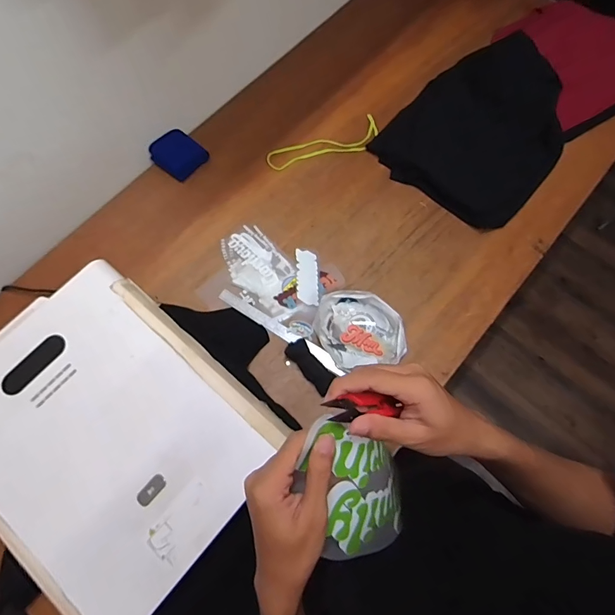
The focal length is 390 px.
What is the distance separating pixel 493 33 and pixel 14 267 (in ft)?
4.978

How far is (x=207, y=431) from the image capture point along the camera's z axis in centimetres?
63.7

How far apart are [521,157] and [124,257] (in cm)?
100.6

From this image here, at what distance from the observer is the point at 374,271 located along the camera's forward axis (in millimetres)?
913

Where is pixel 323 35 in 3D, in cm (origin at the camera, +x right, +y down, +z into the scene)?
(5.3, -89.7, 128.9)

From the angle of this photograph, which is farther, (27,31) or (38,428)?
(27,31)

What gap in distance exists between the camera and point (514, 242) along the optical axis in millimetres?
920

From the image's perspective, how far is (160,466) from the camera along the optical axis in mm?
622

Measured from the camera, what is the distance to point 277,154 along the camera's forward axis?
40.93 inches

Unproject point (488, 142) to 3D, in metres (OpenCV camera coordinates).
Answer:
(0.461, -0.422, 0.998)

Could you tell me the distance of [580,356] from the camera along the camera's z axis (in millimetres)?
1649

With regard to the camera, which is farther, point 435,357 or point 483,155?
point 483,155

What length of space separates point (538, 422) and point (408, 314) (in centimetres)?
107.2

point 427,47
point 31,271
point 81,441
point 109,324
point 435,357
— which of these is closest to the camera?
point 81,441

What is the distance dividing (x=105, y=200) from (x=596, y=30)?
1.489 meters

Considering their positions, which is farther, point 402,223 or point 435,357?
point 402,223

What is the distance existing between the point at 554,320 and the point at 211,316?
59.72 inches

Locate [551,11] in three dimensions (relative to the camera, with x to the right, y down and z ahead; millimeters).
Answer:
(739, -898, 1185)

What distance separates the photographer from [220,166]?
40.50 inches

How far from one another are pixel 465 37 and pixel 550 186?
0.589 metres

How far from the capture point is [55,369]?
675mm

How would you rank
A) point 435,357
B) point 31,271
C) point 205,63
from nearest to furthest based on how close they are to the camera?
1. point 435,357
2. point 31,271
3. point 205,63

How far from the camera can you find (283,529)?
288 millimetres
